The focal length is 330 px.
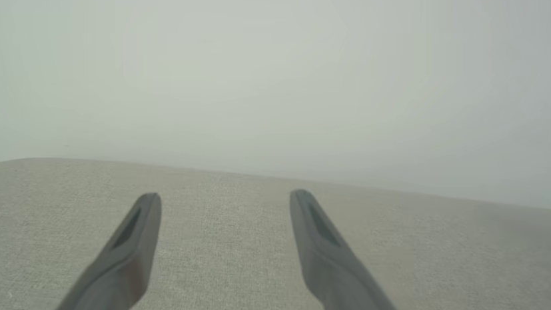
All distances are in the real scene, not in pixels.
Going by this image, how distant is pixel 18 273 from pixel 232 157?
1.470 feet

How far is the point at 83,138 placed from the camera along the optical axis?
2.115 ft

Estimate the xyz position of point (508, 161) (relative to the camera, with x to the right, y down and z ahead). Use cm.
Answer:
(46.9, 1.3, 70.3)

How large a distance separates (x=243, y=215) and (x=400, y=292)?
17.8cm

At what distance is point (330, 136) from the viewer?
65.9 centimetres

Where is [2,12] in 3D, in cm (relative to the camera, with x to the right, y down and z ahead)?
(-48.3, -25.6, 53.8)

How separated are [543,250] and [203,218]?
403mm

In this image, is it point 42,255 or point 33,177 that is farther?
point 33,177

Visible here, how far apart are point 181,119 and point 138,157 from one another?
129mm

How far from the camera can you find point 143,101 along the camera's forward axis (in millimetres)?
616

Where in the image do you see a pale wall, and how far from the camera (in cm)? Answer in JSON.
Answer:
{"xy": [250, 67], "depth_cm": 59.8}

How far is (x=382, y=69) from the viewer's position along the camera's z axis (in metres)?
0.612

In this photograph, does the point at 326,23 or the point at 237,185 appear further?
the point at 326,23

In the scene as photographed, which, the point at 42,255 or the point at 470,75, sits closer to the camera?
the point at 42,255

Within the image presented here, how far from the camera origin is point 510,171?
71.4 cm

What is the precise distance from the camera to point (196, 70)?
0.596m

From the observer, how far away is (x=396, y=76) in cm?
62.0

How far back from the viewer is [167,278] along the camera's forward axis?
27.0 cm
